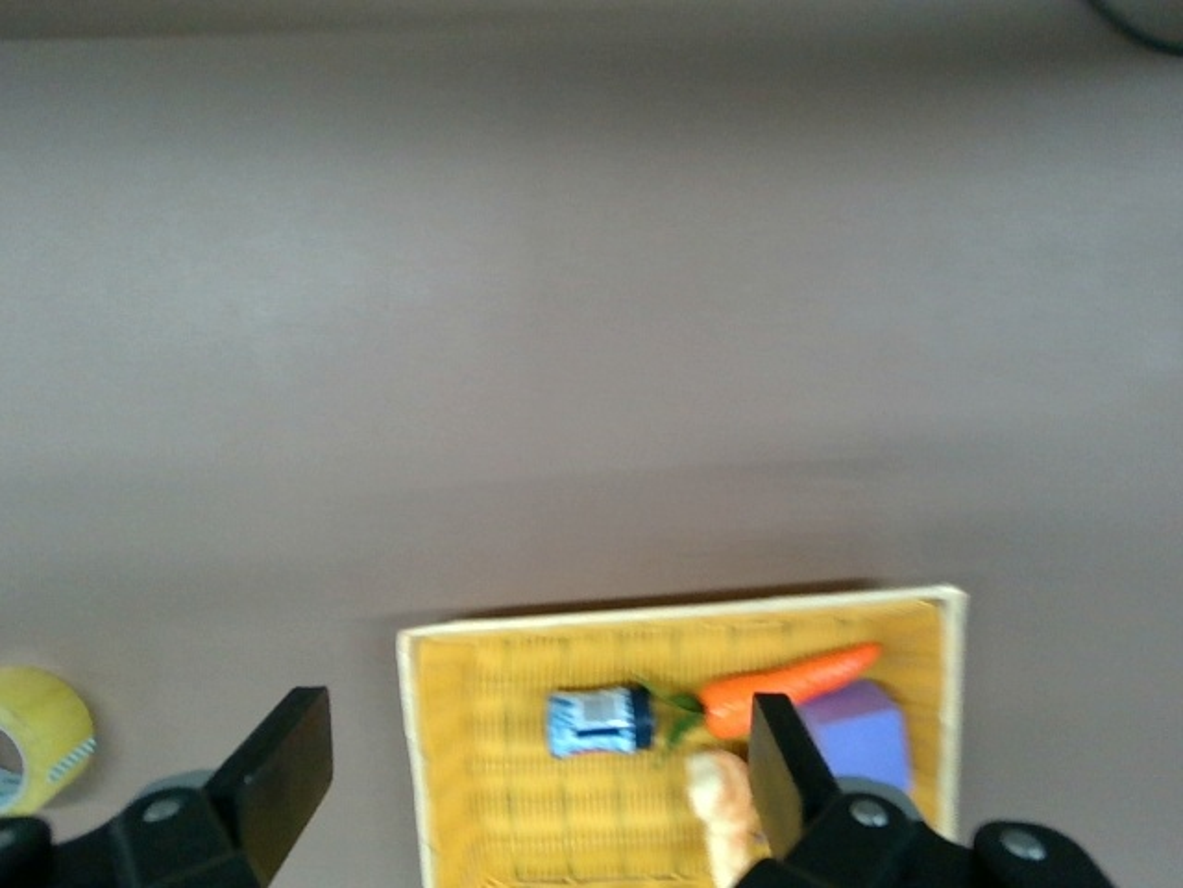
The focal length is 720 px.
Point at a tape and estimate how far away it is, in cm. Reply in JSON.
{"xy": [47, 726], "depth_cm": 53.4}
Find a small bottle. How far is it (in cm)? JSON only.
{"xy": [610, 720], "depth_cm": 51.6}
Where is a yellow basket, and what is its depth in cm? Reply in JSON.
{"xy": [511, 818], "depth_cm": 57.4}
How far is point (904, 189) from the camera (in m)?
0.508
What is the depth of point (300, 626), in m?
0.556
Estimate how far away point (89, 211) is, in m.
0.514
